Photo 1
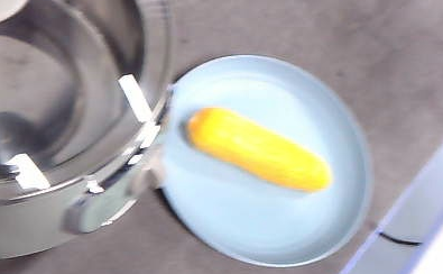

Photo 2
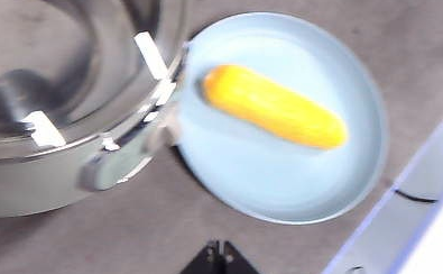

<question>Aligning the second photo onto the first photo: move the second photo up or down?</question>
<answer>down</answer>
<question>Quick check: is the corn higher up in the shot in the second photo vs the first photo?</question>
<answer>yes</answer>
